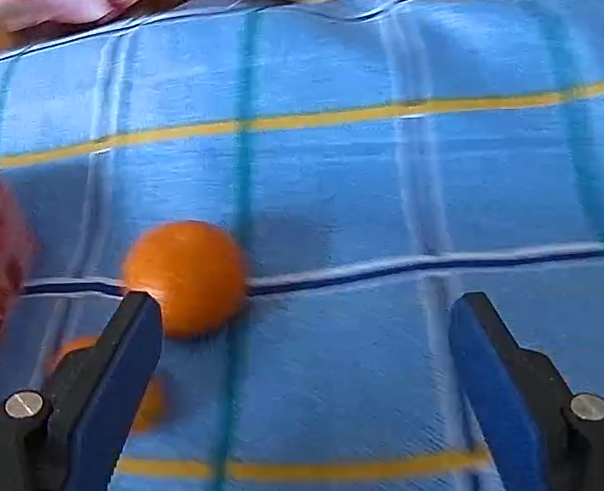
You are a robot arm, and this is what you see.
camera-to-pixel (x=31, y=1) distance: 1119 millimeters
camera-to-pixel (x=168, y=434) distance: 171 millimeters
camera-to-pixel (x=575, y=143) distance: 216 millimeters
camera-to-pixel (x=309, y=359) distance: 186 millimeters
